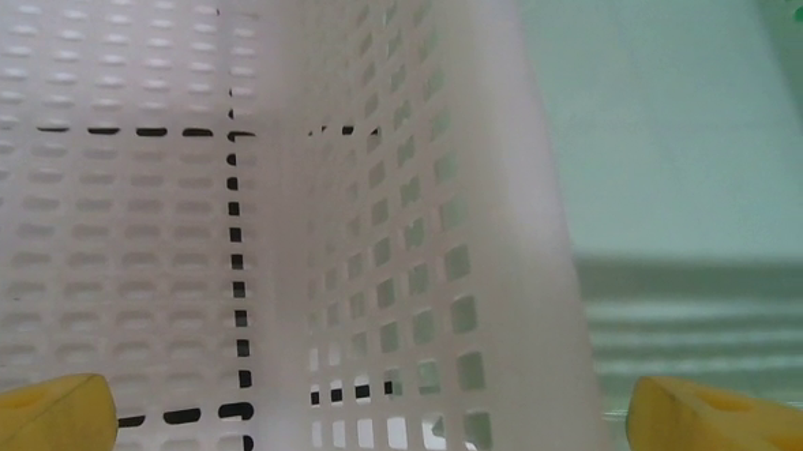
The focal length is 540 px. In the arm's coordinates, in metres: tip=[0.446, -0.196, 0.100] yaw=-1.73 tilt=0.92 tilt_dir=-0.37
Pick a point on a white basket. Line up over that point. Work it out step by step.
White basket: at (449, 217)
Where the gripper would land: (305, 421)
Error right in the picture ≈ 0.016 m
Error up in the picture ≈ 0.036 m
Picture right, in the arm's axes = (cos(yaw), sin(yaw)) = (cos(-1.73), sin(-1.73)) = (-0.159, -0.987)
Picture up, in the arm's axes = (-sin(yaw), cos(yaw)) = (0.987, -0.159)
Move = error right × picture right + error up × picture up = 0.016 × (-0.159, -0.987) + 0.036 × (0.987, -0.159) = (0.033, -0.022) m
New position = tip + move = (0.446, -0.196) + (0.033, -0.022) = (0.479, -0.218) m
Distance to move = √(0.033² + (-0.022)²) = 0.040 m
Lined up before the move (within 0.02 m)? 0.040 ≥ 0.02, so no
